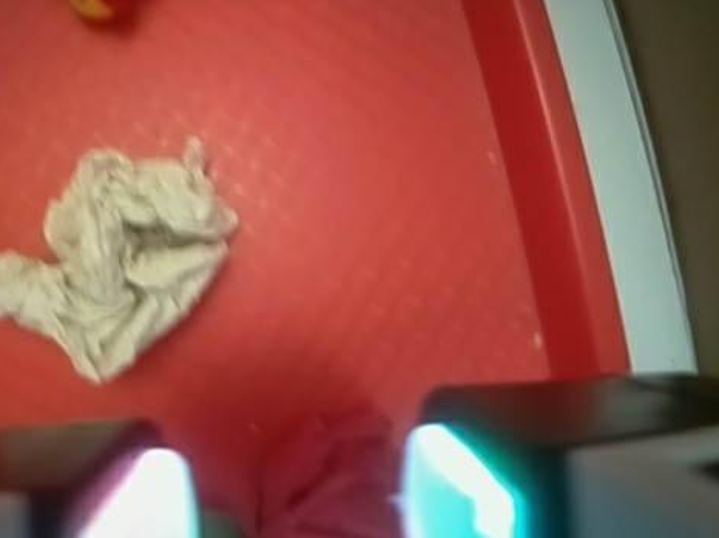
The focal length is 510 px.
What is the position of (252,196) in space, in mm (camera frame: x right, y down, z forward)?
(-33, -23, 157)

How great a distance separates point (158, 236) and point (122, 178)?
0.065 ft

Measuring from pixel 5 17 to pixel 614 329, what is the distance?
0.695 feet

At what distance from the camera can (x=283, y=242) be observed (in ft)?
0.520

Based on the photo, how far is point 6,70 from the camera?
0.459 feet

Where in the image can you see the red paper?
(332, 504)

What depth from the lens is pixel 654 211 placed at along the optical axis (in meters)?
0.191

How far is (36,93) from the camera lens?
0.142 metres

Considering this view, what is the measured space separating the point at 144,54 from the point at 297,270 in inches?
3.24

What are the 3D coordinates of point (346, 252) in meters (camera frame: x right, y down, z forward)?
(-0.004, -0.005, 0.163)

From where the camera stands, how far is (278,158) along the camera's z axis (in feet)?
0.522

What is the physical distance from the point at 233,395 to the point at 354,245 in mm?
60

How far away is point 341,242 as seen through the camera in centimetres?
16.3

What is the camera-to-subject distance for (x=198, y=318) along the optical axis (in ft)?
0.496

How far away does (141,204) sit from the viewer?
13.9 cm
